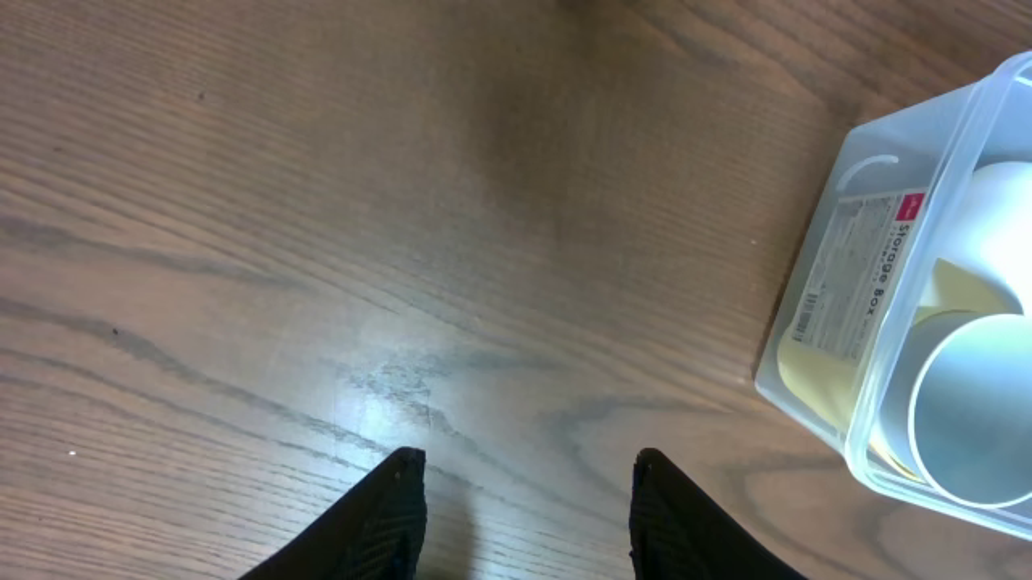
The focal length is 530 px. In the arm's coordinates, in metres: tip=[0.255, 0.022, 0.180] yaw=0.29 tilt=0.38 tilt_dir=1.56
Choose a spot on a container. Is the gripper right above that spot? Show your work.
Container: at (868, 268)
Spot straight below the gripper: (475, 323)
Gap right in the picture: about 0.160 m
Gap up in the picture: about 0.035 m
Picture right, in the arm's axes = (cos(yaw), sin(yaw)) = (cos(0.29), sin(0.29)) = (0.958, 0.286)
Picture up, in the arm's axes = (-sin(yaw), cos(yaw)) = (-0.286, 0.958)
Move = gap right * picture right + gap up * picture up = 0.160 * (0.958, 0.286) + 0.035 * (-0.286, 0.958) = (0.143, 0.079) m
Goal = tip + move = (0.255, 0.022) + (0.143, 0.079) = (0.398, 0.101) m
Length of the move = sqrt(0.143^2 + 0.079^2) = 0.163 m
Lined up (within 0.02 m)? 0.163 >= 0.02, so no
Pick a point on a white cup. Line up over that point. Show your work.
White cup: at (955, 416)
Spot straight below the gripper: (475, 323)
Gap right in the picture: about 0.189 m
Gap up in the picture: about -0.024 m
Picture right, in the arm's axes = (cos(yaw), sin(yaw)) = (cos(0.29), sin(0.29)) = (0.958, 0.286)
Picture up, in the arm's axes = (-sin(yaw), cos(yaw)) = (-0.286, 0.958)
Move = gap right * picture right + gap up * picture up = 0.189 * (0.958, 0.286) + (-0.024) * (-0.286, 0.958) = (0.188, 0.031) m
Goal = tip + move = (0.255, 0.022) + (0.188, 0.031) = (0.443, 0.053) m
Length of the move = sqrt(0.188^2 + 0.031^2) = 0.191 m
Lined up before moving (within 0.02 m)? 0.191 >= 0.02, so no
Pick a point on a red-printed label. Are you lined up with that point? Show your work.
Red-printed label: at (915, 198)
Spot straight below the gripper: (475, 323)
Gap right in the picture: about 0.166 m
Gap up in the picture: about 0.062 m
Picture right, in the arm's axes = (cos(yaw), sin(yaw)) = (cos(0.29), sin(0.29)) = (0.958, 0.286)
Picture up, in the arm's axes = (-sin(yaw), cos(yaw)) = (-0.286, 0.958)
Move = gap right * picture right + gap up * picture up = 0.166 * (0.958, 0.286) + 0.062 * (-0.286, 0.958) = (0.141, 0.107) m
Goal = tip + move = (0.255, 0.022) + (0.141, 0.107) = (0.396, 0.129) m
Length of the move = sqrt(0.141^2 + 0.107^2) = 0.177 m
Lined up (within 0.02 m)? 0.177 >= 0.02, so no
